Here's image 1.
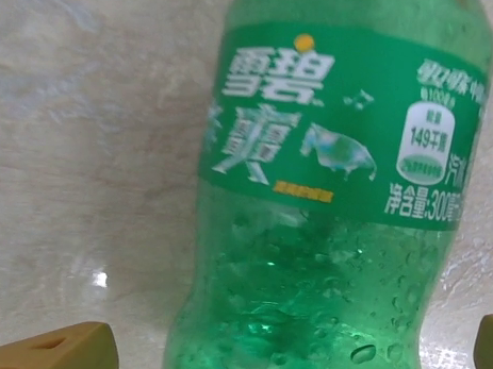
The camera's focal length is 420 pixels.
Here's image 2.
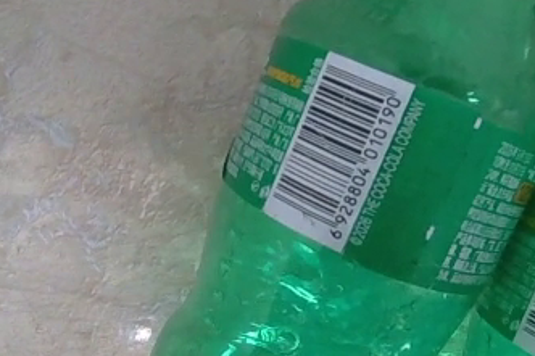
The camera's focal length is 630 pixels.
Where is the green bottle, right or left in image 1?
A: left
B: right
B
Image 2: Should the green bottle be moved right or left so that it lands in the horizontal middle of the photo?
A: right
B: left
B
